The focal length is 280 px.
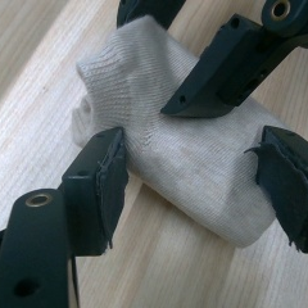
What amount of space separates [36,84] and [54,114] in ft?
0.064

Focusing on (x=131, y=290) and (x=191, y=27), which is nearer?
(x=131, y=290)

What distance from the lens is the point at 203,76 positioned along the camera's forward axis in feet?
0.297

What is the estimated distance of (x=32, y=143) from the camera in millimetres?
128

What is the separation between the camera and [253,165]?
94 mm

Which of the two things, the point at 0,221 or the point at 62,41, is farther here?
the point at 62,41

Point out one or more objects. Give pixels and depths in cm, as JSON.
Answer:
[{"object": "rolled cream sock", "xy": [190, 159], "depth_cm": 9.9}]

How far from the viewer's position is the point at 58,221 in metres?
0.062

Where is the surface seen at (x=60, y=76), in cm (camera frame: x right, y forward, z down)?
(-4.5, 13.9, -3.8)

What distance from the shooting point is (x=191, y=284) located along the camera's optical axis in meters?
0.108

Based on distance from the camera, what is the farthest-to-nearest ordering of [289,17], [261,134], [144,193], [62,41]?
[62,41] → [144,193] → [261,134] → [289,17]

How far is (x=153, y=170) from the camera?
0.323ft

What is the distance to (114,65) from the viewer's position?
0.090m

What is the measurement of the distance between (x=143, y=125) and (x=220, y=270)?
0.065 meters

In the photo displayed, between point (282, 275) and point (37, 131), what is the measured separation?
122 millimetres

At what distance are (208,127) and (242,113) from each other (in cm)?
1.6

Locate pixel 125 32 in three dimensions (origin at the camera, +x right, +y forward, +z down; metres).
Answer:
(-0.010, 0.096, -0.042)

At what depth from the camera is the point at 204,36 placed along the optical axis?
5.69 inches
